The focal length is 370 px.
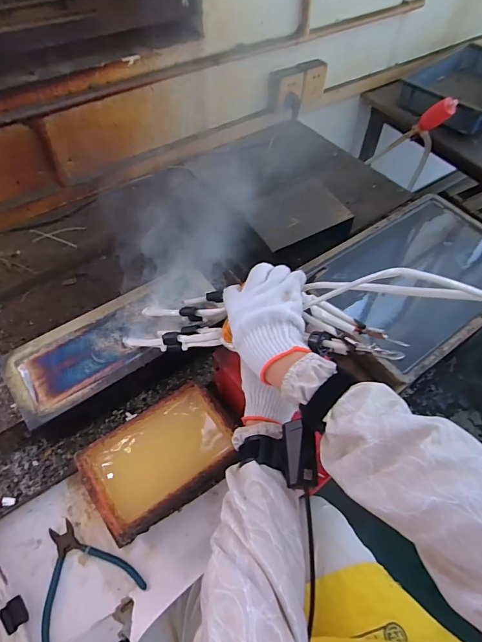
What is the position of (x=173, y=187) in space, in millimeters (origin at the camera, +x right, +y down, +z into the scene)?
(-128, -254, 757)

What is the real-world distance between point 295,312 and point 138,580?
15.89 inches

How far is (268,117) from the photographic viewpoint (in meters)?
1.128

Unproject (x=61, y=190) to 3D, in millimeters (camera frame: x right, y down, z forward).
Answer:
(-420, -302, 944)

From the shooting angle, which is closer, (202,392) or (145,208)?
(202,392)

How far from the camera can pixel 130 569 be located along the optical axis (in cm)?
47.8

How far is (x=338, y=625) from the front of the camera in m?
0.458

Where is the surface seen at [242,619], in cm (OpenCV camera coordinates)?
(0.1, 21.0, 24.3)

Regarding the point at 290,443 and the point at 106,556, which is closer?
the point at 290,443

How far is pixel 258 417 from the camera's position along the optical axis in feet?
1.451

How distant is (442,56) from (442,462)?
169.0cm

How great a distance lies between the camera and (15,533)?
0.512m

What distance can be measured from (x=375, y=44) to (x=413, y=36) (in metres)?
0.183

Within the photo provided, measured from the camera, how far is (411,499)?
0.251 m

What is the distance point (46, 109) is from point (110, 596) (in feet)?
2.868

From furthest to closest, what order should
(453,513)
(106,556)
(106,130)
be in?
(106,130)
(106,556)
(453,513)

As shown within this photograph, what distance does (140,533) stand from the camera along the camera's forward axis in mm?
502

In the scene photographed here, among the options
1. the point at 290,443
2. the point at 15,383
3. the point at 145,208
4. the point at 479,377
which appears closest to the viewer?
the point at 290,443

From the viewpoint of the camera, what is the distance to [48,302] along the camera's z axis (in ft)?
2.484

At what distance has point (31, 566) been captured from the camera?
1.608 ft

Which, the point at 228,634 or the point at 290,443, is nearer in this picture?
the point at 228,634

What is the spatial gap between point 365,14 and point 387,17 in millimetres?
90

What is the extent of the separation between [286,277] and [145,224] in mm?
355
